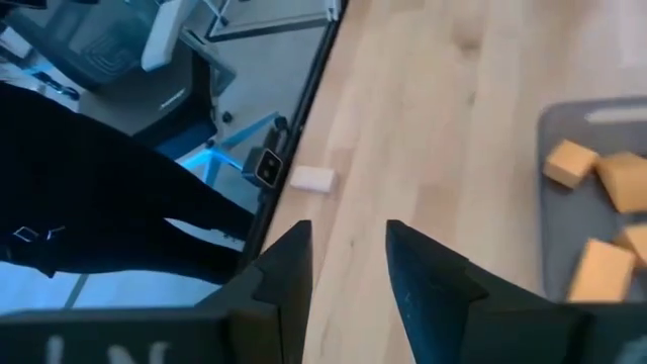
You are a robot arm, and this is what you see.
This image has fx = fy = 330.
Camera-to-spot at pixel x=279, y=29 range (m)? Round it. Answer: 2.04
So is the spot at pixel x=250, y=305 further from the camera than 0.1 m, would you say? Return a boolean. Answer: false
Give me the range from the camera to the spot at pixel x=340, y=65. Use m. Round it. Answer: 0.54
Any idea how far the tan block near x=570, y=164 is from the spot at pixel x=323, y=173 (m)? Round it. Answer: 0.27
I need to know which is nearer the camera, the tan block near x=570, y=164 or the spot at pixel x=198, y=299. Answer: tan block near x=570, y=164
